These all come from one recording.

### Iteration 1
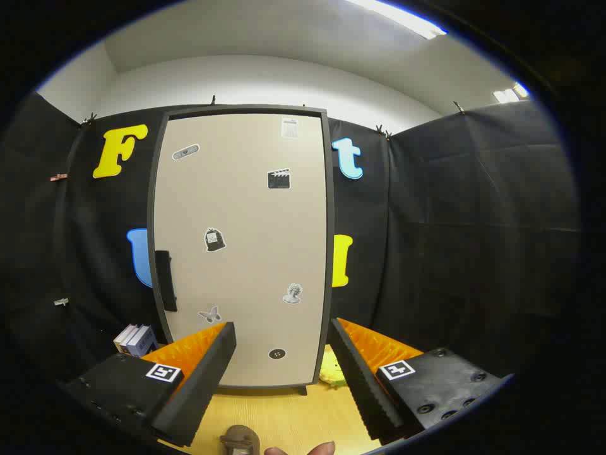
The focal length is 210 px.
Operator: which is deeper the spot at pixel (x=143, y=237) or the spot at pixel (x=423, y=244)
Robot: spot at pixel (x=423, y=244)

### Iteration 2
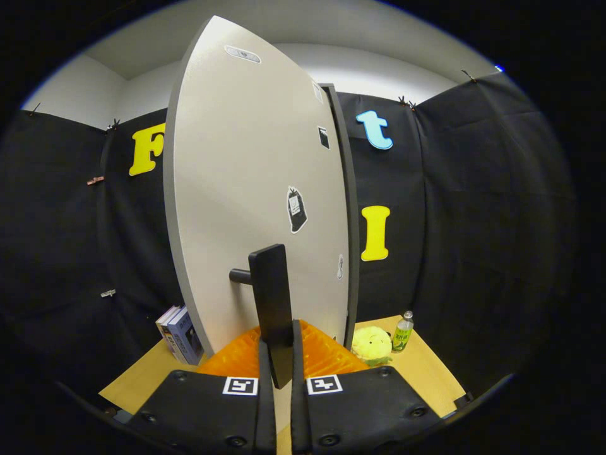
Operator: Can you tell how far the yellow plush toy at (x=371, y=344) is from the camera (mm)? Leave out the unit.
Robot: 173
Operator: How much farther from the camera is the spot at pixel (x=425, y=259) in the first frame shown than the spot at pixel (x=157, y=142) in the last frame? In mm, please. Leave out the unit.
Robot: 682
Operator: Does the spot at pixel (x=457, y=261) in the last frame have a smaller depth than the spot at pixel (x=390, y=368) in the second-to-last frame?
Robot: no

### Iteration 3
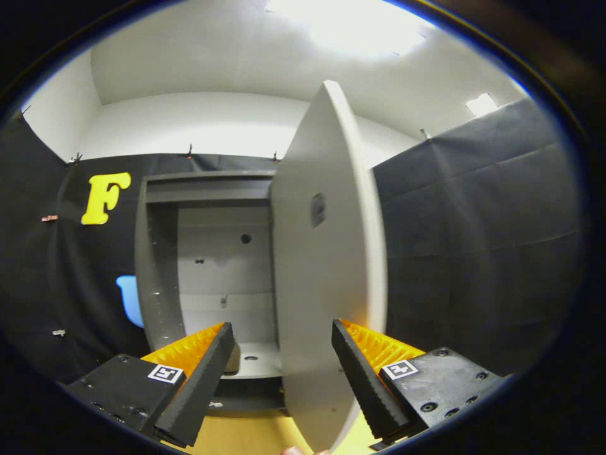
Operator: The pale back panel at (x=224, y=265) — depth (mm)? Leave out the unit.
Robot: 698
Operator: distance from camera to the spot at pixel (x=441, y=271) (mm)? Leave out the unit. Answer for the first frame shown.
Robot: 806
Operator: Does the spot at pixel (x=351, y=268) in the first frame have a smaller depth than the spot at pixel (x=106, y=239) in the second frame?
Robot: no

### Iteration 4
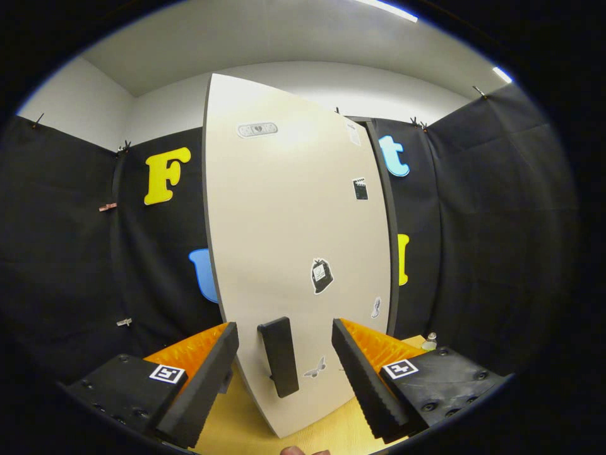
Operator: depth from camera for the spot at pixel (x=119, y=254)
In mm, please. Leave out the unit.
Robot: 833
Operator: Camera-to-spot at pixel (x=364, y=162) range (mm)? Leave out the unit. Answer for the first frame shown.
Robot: 1180
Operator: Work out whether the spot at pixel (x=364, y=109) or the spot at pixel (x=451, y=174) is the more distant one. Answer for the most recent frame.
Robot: spot at pixel (x=364, y=109)
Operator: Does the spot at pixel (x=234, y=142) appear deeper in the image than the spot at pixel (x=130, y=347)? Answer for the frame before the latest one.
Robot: yes
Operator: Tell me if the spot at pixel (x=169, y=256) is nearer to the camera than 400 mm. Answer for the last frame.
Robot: no
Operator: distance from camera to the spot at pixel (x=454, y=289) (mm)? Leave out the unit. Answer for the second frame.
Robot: 246
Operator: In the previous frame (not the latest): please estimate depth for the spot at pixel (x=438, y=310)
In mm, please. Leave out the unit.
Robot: 747
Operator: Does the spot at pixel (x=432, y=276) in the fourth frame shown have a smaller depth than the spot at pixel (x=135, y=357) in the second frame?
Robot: no
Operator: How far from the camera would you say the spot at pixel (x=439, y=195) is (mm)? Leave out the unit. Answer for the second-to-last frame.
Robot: 804
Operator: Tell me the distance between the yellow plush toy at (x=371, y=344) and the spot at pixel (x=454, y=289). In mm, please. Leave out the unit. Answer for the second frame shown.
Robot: 185
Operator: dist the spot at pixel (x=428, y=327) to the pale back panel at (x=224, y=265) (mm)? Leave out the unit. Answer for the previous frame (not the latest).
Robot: 1012
